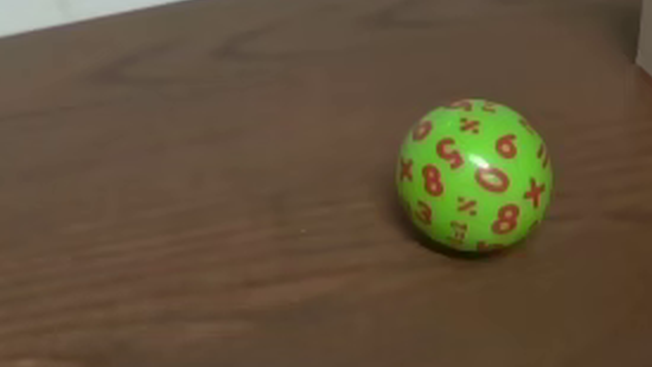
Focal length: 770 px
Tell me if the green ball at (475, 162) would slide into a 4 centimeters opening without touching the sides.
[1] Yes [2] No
[2] No
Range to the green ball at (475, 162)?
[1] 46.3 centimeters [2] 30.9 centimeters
[2] 30.9 centimeters
